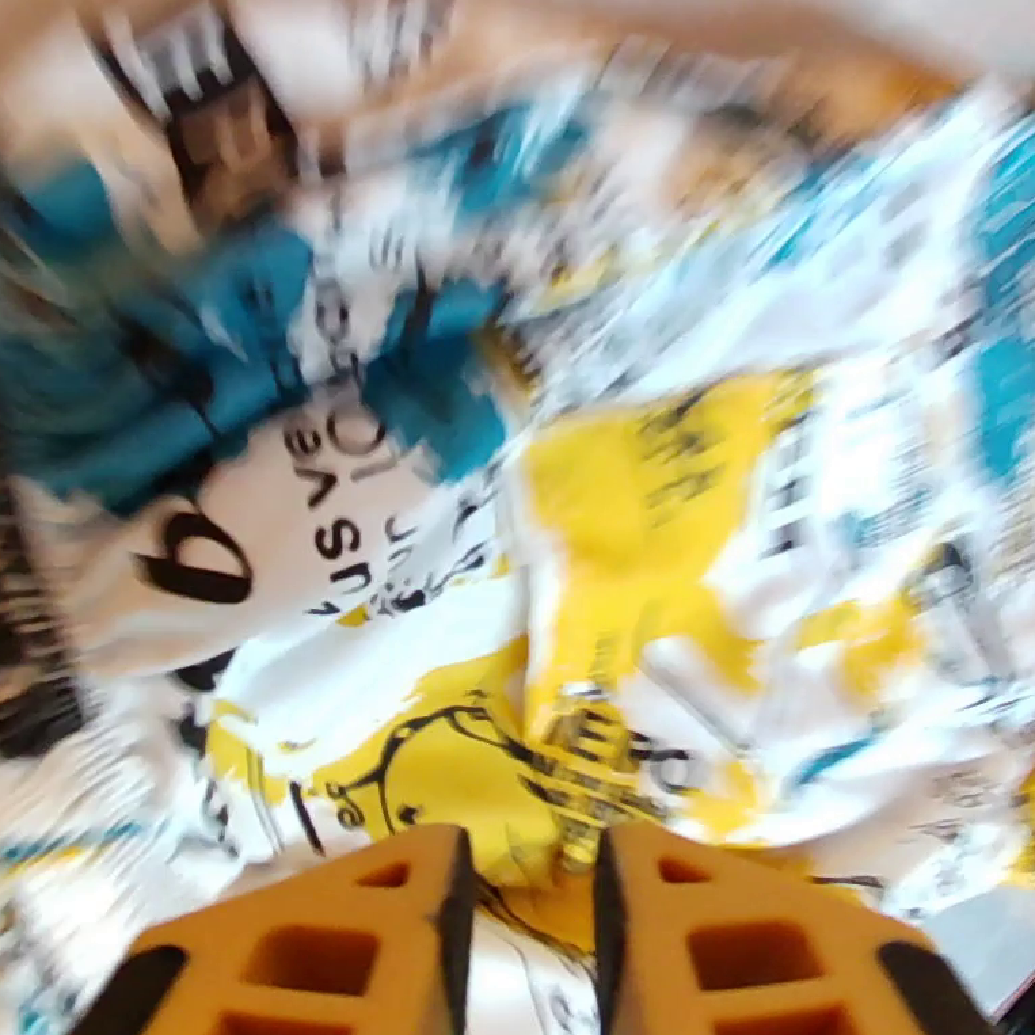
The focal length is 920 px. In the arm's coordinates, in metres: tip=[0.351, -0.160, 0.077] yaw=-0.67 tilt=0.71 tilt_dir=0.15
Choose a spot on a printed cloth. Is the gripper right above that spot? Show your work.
Printed cloth: at (672, 422)
Going straight down, the gripper lands at: (308, 697)
Offset right in the image ≈ 0.071 m
Offset up in the image ≈ 0.041 m
Image right, in the arm's axes = (cos(yaw), sin(yaw)) = (cos(-0.67), sin(-0.67)) = (0.784, -0.621)
Image up, in the arm's axes = (-sin(yaw), cos(yaw)) = (0.621, 0.784)
Move = offset right × image right + offset up × image up = 0.071 × (0.784, -0.621) + 0.041 × (0.621, 0.784) = (0.081, -0.012) m
New position = tip + move = (0.351, -0.160) + (0.081, -0.012) = (0.432, -0.172) m
Length of the move = √(0.081² + (-0.012)²) = 0.082 m
Lined up (within 0.02 m)? 0.082 ≥ 0.02, so no
